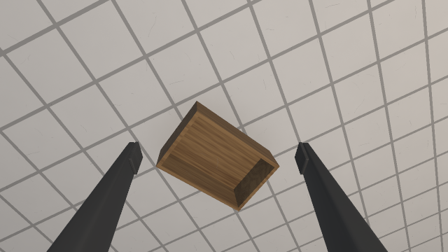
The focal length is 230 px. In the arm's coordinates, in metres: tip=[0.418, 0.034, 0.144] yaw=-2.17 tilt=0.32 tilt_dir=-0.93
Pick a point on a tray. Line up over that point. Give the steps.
Tray: at (216, 158)
Going straight down, the gripper lands at: (209, 103)
Error right in the picture ≈ 0.008 m
Error up in the picture ≈ -0.068 m
Picture right, in the arm's axes = (cos(yaw), sin(yaw)) = (cos(-2.17), sin(-2.17)) = (-0.564, -0.826)
Picture up, in the arm's axes = (-sin(yaw), cos(yaw)) = (0.826, -0.564)
Move = error right × picture right + error up × picture up = 0.008 × (-0.564, -0.826) + (-0.068) × (0.826, -0.564) = (-0.061, 0.032) m
New position = tip + move = (0.418, 0.034) + (-0.061, 0.032) = (0.357, 0.066) m
Distance to move = √((-0.061)² + 0.032²) = 0.069 m
Lined up to begin with (within 0.02 m)? 0.069 ≥ 0.02, so no
